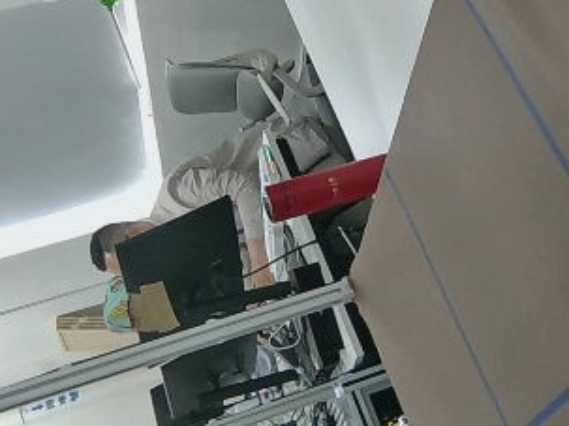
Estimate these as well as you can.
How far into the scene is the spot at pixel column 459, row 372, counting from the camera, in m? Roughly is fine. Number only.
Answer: 1.15
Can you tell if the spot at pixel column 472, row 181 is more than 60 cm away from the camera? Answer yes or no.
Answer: yes
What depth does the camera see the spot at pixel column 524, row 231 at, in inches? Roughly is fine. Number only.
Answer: 34
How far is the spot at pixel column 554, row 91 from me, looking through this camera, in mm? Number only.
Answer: 727
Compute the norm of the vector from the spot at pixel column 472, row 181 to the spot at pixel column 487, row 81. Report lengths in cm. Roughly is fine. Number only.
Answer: 14
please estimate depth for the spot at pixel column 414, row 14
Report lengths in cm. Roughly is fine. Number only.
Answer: 122
